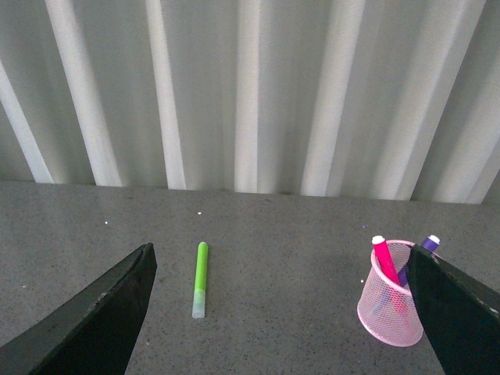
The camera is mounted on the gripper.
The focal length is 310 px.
Compute the up-down displacement of the cup @ x=376, y=312 from the gripper's pointing axis in the gripper's own frame. In mm, please. Just the number. Count down as positive.
+247
How far in the gripper's pointing direction does the cup @ x=376, y=312 lie beyond the fingertips (mm)? Just the number.
177
Would you say the cup @ x=376, y=312 is left or right of the gripper?
right
